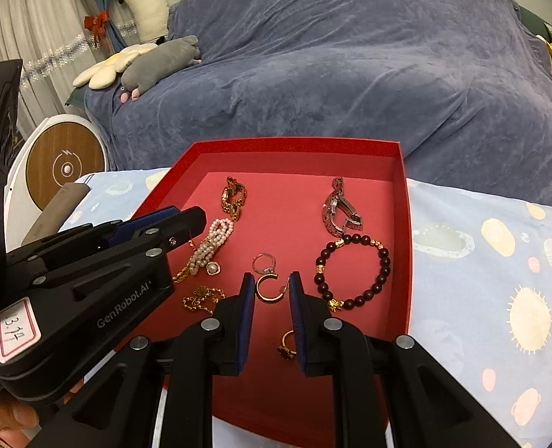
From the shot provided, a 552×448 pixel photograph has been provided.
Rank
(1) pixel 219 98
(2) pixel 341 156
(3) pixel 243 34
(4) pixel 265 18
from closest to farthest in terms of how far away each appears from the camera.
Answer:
(2) pixel 341 156 < (1) pixel 219 98 < (4) pixel 265 18 < (3) pixel 243 34

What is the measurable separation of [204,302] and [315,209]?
13.3cm

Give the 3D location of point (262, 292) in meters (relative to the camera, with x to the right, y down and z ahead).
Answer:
(-0.010, 0.055, 0.183)

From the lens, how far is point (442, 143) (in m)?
0.503

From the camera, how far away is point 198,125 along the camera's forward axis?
73.8 centimetres

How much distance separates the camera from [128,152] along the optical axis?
928 mm

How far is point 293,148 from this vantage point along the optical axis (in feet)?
0.788

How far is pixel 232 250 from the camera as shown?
21.7cm

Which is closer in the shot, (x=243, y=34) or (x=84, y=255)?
(x=84, y=255)

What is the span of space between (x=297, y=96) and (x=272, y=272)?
556 mm

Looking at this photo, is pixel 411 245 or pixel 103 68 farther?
pixel 103 68

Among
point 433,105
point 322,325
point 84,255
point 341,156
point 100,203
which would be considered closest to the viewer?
point 322,325

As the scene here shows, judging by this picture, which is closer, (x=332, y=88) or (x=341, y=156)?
(x=341, y=156)

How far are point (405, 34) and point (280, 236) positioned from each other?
95.5 centimetres

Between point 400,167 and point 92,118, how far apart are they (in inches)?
50.65

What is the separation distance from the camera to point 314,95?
570 millimetres

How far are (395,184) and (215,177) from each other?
213 mm

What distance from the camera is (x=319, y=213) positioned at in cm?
22.3

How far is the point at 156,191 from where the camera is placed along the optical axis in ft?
0.755

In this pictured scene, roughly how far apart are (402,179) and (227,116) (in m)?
0.651

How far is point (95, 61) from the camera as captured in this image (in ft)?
2.977

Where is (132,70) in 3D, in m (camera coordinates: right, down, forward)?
(-0.645, -0.691, 0.763)

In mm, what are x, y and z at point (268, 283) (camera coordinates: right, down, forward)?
(-6, 48, 188)
